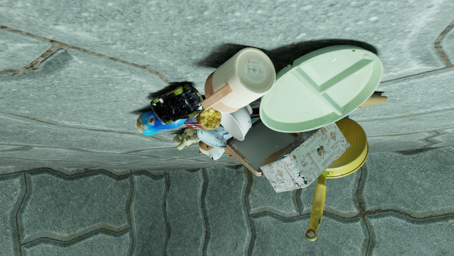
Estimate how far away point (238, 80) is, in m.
0.501
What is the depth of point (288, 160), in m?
0.731
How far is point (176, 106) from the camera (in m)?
0.692
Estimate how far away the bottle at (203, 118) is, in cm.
82.8
